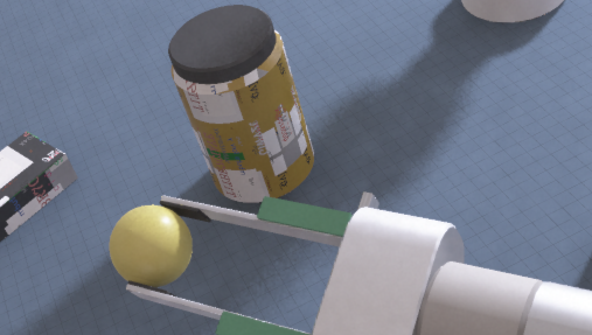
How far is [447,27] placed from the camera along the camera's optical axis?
86.3cm

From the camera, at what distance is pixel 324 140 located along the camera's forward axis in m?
0.788

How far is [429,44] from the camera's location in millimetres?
851

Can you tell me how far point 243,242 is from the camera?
72.3 cm

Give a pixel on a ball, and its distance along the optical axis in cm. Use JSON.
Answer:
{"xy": [151, 245], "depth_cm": 53.0}

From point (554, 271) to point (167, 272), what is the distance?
27.1cm

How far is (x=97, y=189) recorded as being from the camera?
2.651ft

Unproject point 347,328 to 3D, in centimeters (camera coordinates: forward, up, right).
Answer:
(45.7, -8.0, 2.5)

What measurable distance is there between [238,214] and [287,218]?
3.3 centimetres

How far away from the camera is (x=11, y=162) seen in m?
0.812

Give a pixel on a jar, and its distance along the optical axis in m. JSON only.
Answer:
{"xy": [242, 102], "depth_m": 0.673}

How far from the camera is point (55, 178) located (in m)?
0.806

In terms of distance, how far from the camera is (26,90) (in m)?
0.947

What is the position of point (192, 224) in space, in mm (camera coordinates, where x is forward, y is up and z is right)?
(750, -47, -85)
